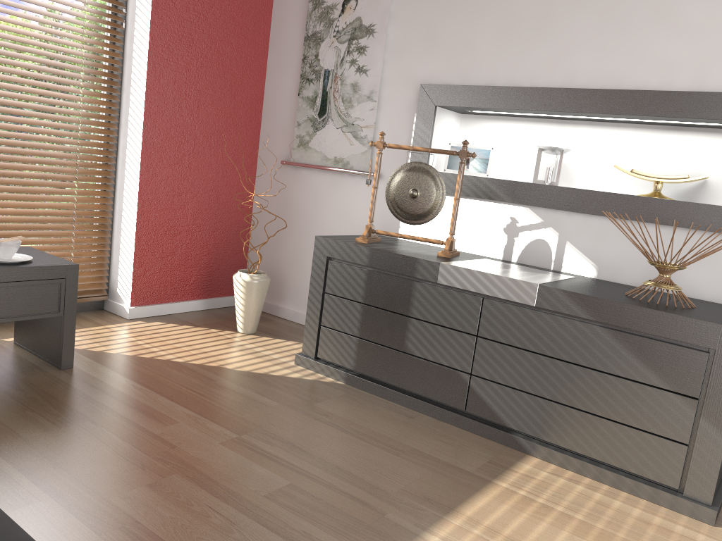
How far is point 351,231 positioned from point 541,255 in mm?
1063

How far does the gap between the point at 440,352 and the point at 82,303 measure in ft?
6.46

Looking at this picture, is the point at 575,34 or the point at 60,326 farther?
the point at 575,34

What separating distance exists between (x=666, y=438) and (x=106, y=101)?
2.90 metres

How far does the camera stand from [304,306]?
143 inches

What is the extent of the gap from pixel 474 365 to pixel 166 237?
187 centimetres

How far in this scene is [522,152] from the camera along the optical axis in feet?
10.0

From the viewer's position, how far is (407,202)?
9.01ft

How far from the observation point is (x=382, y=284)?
8.52ft

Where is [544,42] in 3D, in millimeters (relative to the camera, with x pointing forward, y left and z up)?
(2704, -794, 986)

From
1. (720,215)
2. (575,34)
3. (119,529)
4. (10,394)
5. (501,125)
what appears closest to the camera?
(119,529)

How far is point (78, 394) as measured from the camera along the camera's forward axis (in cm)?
225

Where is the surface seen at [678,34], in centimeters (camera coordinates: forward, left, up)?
(239, -122, 91)

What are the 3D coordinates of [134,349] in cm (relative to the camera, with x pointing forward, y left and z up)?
(281, 102, -36)

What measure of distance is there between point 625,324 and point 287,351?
1.62 metres

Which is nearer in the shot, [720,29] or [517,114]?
[720,29]

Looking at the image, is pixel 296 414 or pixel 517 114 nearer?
pixel 296 414

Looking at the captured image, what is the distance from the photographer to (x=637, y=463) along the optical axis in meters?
2.03

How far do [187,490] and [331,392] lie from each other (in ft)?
3.12

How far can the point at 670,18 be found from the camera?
241cm

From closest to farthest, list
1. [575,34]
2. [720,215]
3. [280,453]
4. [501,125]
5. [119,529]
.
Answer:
[119,529], [280,453], [720,215], [575,34], [501,125]

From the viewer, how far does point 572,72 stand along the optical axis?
8.66 ft

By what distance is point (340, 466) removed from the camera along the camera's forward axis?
1.96 meters
